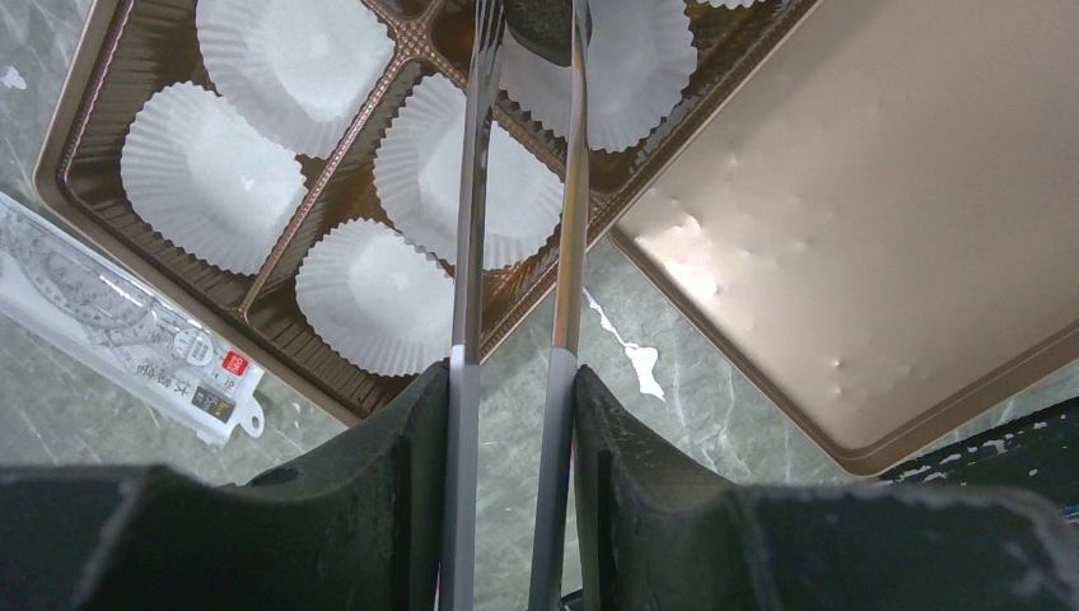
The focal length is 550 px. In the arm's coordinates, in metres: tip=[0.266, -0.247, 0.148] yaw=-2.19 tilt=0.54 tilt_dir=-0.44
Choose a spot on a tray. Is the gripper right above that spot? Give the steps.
Tray: pixel (851, 232)
Where the gripper would land: (545, 278)
Error right in the picture ~ 0.139 m
Error up in the picture ~ 0.015 m
Picture right, in the arm's axes = (cos(yaw), sin(yaw)) = (cos(-2.19), sin(-2.19)) = (-0.580, -0.814)
Picture up, in the arm's axes = (-sin(yaw), cos(yaw)) = (0.814, -0.580)
Move = error right * picture right + error up * picture up = 0.139 * (-0.580, -0.814) + 0.015 * (0.814, -0.580) = (-0.068, -0.122) m
Target = tip + move = (0.266, -0.247) + (-0.068, -0.122) = (0.198, -0.369) m
Distance to move = sqrt((-0.068)**2 + (-0.122)**2) = 0.140 m
Lined up (within 0.02 m)? 0.140 >= 0.02, so no
